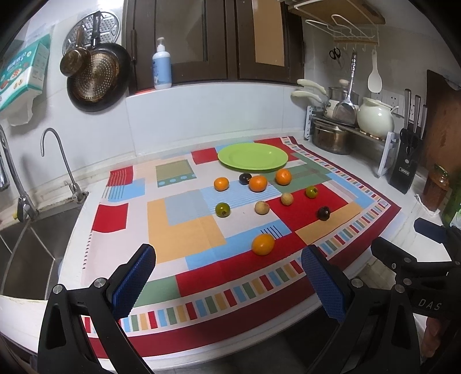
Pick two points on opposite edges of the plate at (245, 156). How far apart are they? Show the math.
True size ≈ 22.1 cm
Edge pixels: (217, 156), (287, 156)
Apparent size = 287 - 217 = 70 px
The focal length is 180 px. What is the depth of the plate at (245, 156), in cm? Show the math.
Depth = focal length × true size / apparent size = 180 × 22.1 / 70 = 56.8 cm
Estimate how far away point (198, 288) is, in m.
0.215
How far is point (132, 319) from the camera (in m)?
0.164
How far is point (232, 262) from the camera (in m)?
0.251
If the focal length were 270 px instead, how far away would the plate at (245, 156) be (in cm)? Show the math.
Depth = focal length × true size / apparent size = 270 × 22.1 / 70 = 85.2 cm
